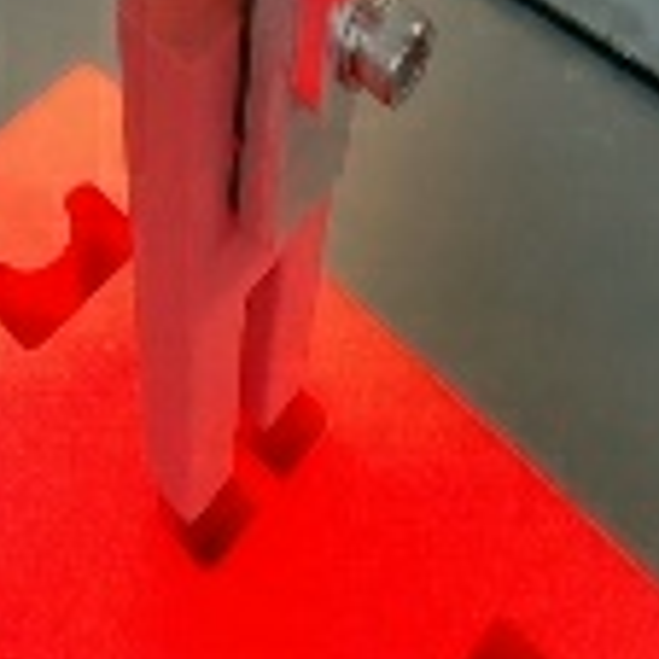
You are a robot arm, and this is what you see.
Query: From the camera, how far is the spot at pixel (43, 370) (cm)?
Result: 21.8 centimeters.
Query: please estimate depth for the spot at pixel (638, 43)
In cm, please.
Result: 36.7 centimeters.
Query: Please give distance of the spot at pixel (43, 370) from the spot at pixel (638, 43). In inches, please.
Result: 10.0 inches.
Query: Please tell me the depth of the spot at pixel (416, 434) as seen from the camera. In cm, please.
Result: 22.3 centimeters.
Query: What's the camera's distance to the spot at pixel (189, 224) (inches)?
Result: 5.1 inches.
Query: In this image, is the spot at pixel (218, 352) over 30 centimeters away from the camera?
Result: No.
